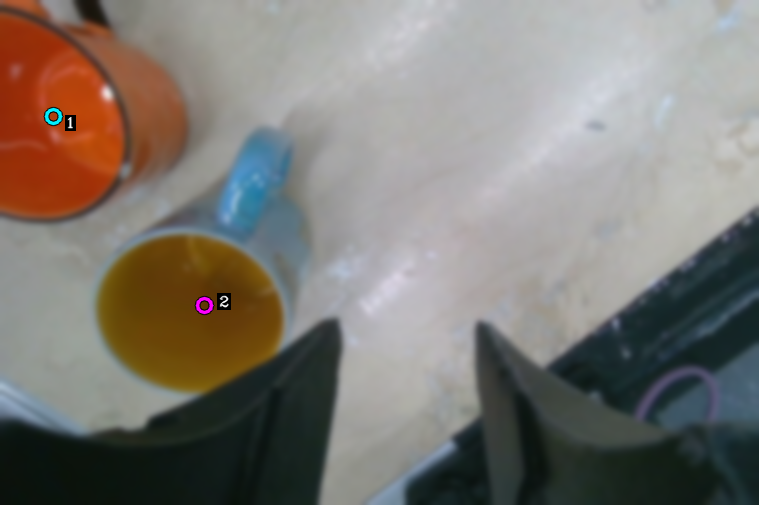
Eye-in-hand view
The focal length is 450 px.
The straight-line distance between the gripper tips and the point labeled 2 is 180 mm.
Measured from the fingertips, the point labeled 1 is 261 mm away.
